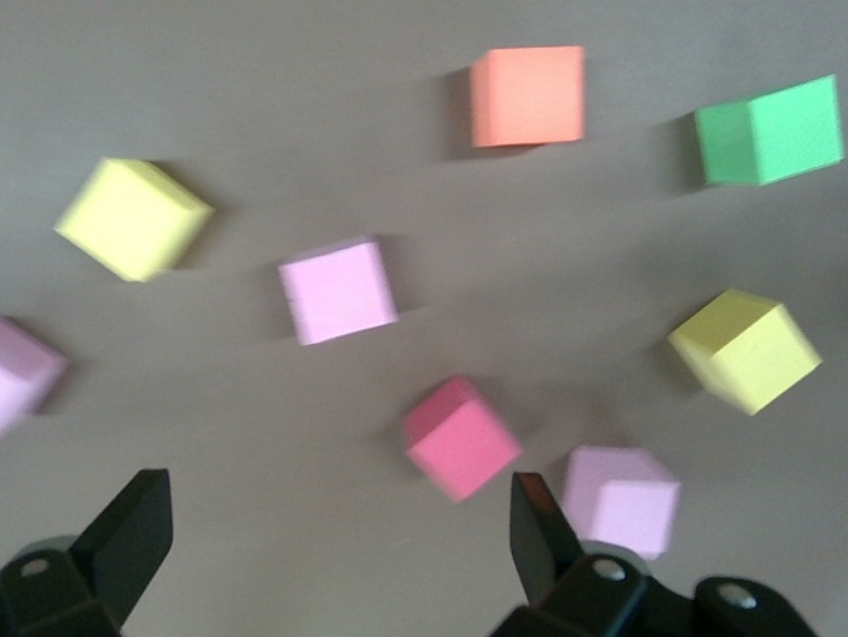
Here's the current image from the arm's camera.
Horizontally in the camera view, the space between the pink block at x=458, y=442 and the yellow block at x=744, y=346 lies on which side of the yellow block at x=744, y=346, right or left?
Left.
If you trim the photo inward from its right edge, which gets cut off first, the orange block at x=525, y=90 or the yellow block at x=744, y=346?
The yellow block.
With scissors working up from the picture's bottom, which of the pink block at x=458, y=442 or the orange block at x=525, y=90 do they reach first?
The pink block.
